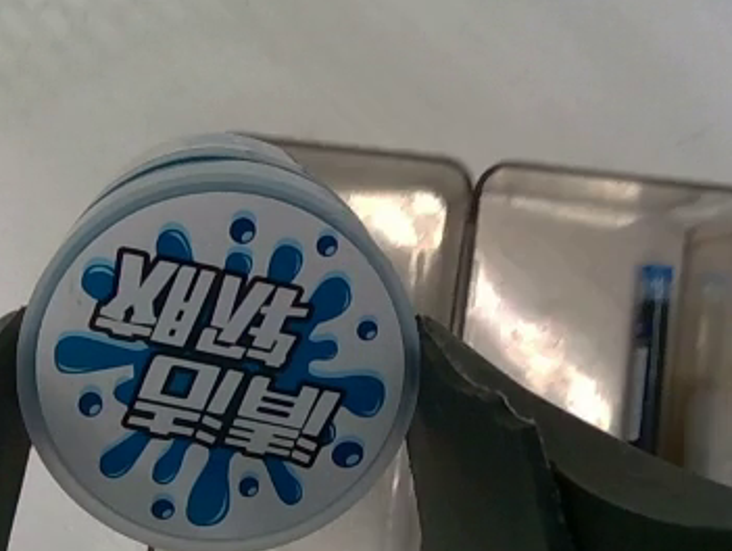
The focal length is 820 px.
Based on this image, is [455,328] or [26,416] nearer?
[26,416]

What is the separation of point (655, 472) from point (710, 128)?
228mm

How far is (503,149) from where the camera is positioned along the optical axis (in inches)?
11.30

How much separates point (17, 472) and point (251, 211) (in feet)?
0.184

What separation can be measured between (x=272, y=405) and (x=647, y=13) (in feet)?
0.724

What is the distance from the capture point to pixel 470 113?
287mm

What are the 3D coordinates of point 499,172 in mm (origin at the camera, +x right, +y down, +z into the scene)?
(45, -35, 286)

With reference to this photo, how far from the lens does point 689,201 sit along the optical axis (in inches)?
11.24

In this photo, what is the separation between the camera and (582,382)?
0.286m

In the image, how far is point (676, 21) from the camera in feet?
0.938

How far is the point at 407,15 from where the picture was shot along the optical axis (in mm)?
288

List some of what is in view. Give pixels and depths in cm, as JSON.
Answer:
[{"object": "white bottle", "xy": [220, 370], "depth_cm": 12.6}, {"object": "blue pen", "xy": [647, 334], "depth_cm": 28.5}]

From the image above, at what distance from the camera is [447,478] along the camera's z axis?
116 millimetres

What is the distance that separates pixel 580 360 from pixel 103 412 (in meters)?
0.197

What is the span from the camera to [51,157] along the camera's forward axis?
0.952 feet

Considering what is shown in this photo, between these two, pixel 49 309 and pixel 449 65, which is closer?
pixel 49 309

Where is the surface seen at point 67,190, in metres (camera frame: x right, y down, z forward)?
(-0.110, -0.031, 0.290)

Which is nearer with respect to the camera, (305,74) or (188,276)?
(188,276)
